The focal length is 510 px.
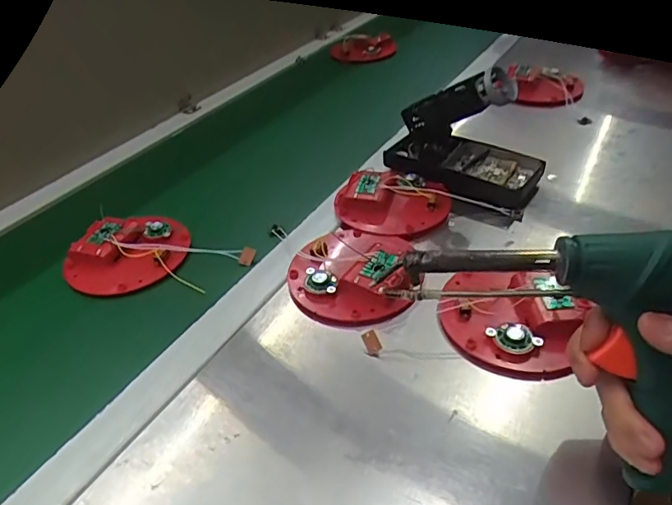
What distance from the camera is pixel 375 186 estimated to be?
554mm

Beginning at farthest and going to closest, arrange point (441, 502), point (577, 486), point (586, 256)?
point (577, 486)
point (441, 502)
point (586, 256)

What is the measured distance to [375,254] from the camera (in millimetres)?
455

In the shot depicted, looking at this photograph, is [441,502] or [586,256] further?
[441,502]

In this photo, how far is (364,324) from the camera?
1.394 feet

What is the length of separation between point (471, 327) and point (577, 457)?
0.12 metres

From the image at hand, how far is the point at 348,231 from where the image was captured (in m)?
0.52

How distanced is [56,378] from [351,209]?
0.37 metres

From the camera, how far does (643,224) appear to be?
0.71m

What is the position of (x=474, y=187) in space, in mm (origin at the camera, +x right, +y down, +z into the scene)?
(145, -67, 538)

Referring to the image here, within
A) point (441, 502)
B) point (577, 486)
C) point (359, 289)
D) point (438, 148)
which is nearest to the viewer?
point (441, 502)

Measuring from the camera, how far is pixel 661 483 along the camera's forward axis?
0.28 metres

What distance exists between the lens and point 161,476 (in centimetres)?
33.4

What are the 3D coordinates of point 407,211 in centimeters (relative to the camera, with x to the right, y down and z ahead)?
(7.6, -4.3, 54.7)

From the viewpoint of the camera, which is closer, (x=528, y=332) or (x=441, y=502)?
(x=441, y=502)

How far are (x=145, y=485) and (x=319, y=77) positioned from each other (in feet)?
2.88

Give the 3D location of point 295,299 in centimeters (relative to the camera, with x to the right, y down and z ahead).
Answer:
(-3.6, 4.2, 45.5)

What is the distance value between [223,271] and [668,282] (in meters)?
0.38

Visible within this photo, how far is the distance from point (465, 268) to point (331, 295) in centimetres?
17.5

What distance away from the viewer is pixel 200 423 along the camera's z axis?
362 millimetres

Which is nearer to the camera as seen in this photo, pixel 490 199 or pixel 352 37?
pixel 490 199

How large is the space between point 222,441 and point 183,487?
3.6 centimetres

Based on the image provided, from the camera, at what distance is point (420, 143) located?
2.014 ft
